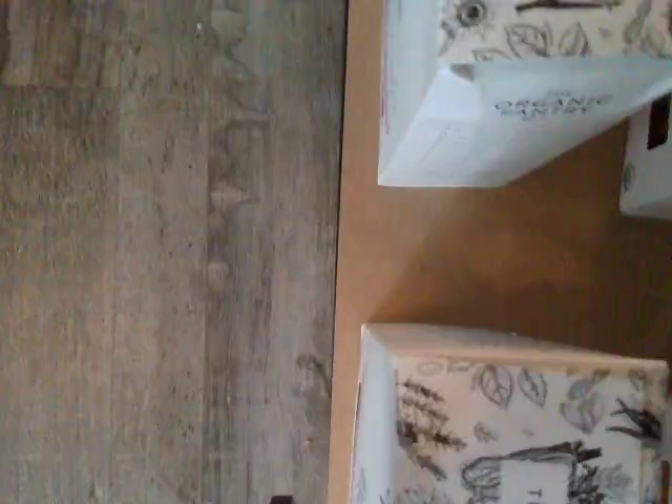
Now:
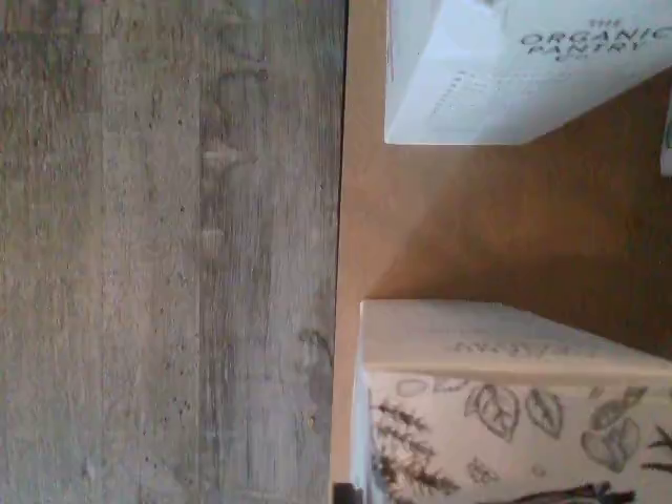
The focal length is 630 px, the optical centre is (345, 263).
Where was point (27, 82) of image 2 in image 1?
[50, 130]
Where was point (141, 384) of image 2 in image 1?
[148, 409]
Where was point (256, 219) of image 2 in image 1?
[258, 255]
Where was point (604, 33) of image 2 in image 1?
[559, 100]
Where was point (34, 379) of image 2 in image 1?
[47, 404]
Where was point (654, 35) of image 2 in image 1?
[598, 102]
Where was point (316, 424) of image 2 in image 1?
[313, 445]
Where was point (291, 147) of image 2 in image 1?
[291, 189]
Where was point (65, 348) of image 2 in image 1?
[78, 374]
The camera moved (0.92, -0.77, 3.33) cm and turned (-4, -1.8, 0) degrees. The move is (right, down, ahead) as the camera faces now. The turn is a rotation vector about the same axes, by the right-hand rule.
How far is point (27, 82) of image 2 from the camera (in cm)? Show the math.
Same point in image 1: (50, 130)
Lens distortion: small
With the camera's turn undone = (50, 130) rotated by (4, 1.8, 0) degrees = (69, 86)
Disparity in x = 69 − 27 = 42 px
Pixels from centre = 69 − 345 = -276 px
Depth = (focal length × move right − pixels from centre × move ahead) / disparity = (630 × 0.92 − (-276) × 3.33) / 42 = (579.6 − (-919.08)) / 42 = 1498.68 / 42 = 35.7 cm
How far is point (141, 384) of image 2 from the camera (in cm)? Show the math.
Same point in image 1: (148, 409)
Lens distortion: small
With the camera's turn undone = (148, 409) rotated by (4, 1.8, 0) degrees = (172, 362)
Disparity in x = 172 − 141 = 31 px
Pixels from centre = 172 − 345 = -173 px
Depth = (focal length × move right − pixels from centre × move ahead) / disparity = (630 × 0.92 − (-173) × 3.33) / 31 = (579.6 − (-576.09)) / 31 = 1155.69 / 31 = 37.3 cm
